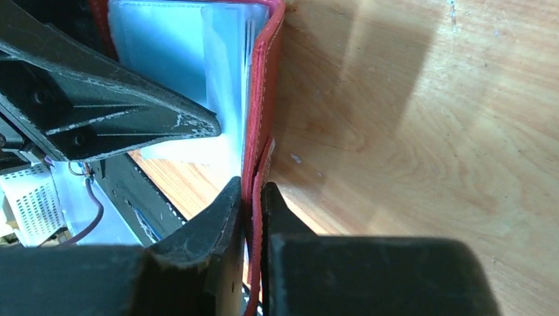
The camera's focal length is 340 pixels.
Estimate the distance from the camera to pixel (521, 244). Measure in meters. Answer: 0.113 m
What is the distance between pixel (30, 200) and pixel (534, 144), measured point to point (meters)? Answer: 0.951 m
Is pixel (147, 186) more remote from the camera than pixel (534, 144)? Answer: yes
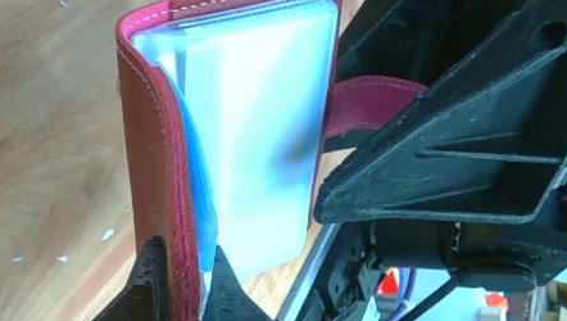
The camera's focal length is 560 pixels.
Estimate the distance from the camera to pixel (348, 58). Measure in meters. Answer: 0.197 m
What is the distance between pixel (348, 58) and pixel (146, 75), measured point to point (meters)? Answer: 0.099 m
Is pixel (146, 75) more remote from the camera than pixel (71, 5)? Answer: no
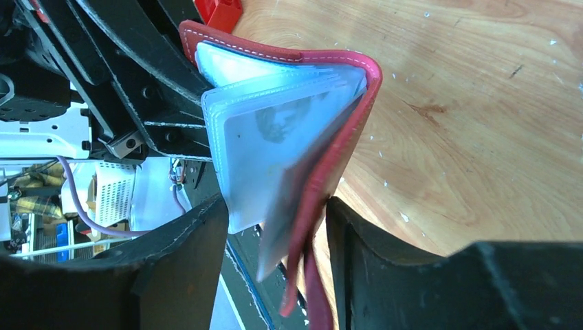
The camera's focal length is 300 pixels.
Estimate the distance from the camera to pixel (400, 120). Measure in meters. Answer: 0.198 m
What is the distance between pixel (244, 103) and pixel (274, 58), measured point to point (meters)? Answer: 0.028 m
Is pixel (232, 186) more remote from the camera than pixel (15, 60)? Answer: no
